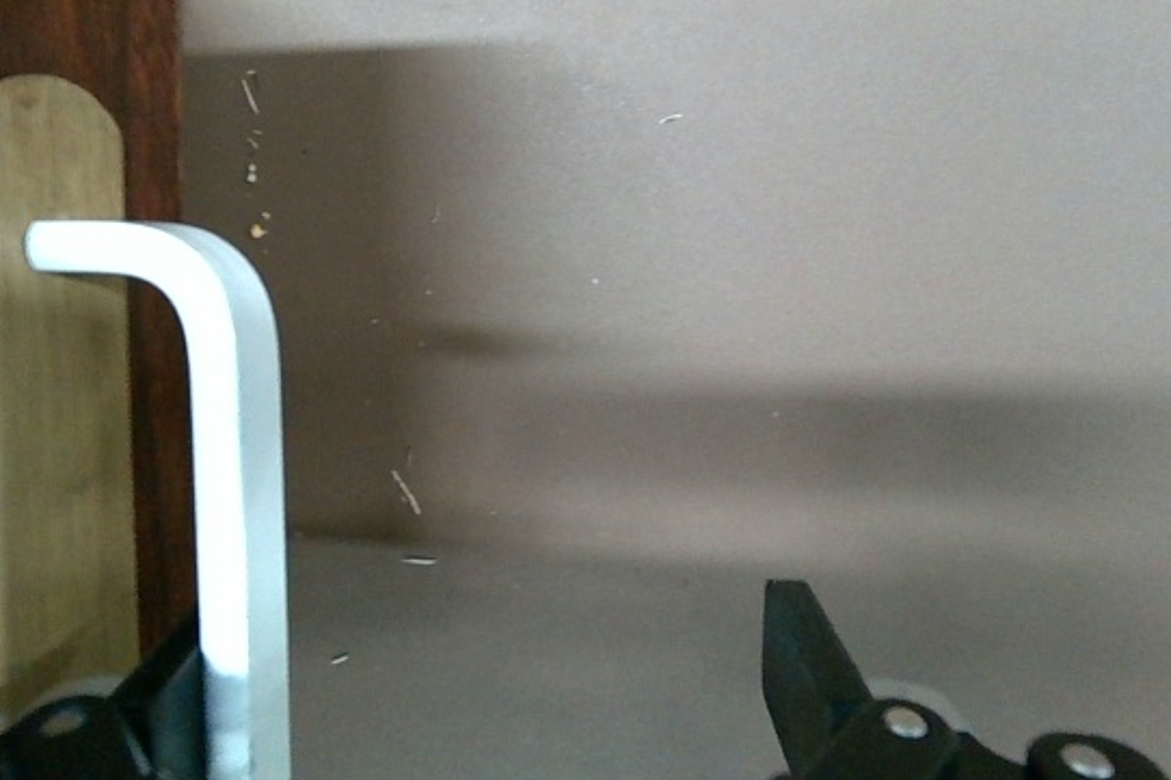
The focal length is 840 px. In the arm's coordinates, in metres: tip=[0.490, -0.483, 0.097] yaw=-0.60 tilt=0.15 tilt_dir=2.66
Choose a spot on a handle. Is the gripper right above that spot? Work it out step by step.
Handle: pixel (238, 467)
Where the gripper would land: (591, 438)
Gap right in the picture ≈ -0.028 m
Gap up in the picture ≈ 0.041 m, after correcting for the viewing angle (in raw pixels, the point is below the landing spot)
Picture right, in the arm's axes = (cos(yaw), sin(yaw)) = (cos(-0.60), sin(-0.60)) = (0.825, -0.565)
Picture up, in the arm's axes = (-sin(yaw), cos(yaw)) = (0.565, 0.825)
Move = gap right × picture right + gap up × picture up = -0.028 × (0.825, -0.565) + 0.041 × (0.565, 0.825) = (0.000, 0.050) m
Goal = tip + move = (0.490, -0.483) + (0.000, 0.050) = (0.490, -0.433) m
Length of the move = √(0.000² + 0.050²) = 0.050 m
Lined up (within 0.02 m)? 0.050 ≥ 0.02, so no
